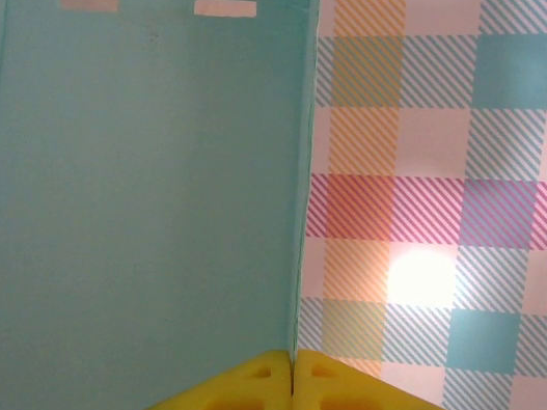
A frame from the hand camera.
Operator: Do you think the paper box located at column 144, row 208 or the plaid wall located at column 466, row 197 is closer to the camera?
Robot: paper box
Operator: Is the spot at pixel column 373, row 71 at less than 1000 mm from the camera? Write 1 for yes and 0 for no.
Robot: 1
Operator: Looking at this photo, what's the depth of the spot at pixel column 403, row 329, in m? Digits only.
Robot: 0.558
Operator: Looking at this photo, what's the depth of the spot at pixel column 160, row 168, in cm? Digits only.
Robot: 13.1
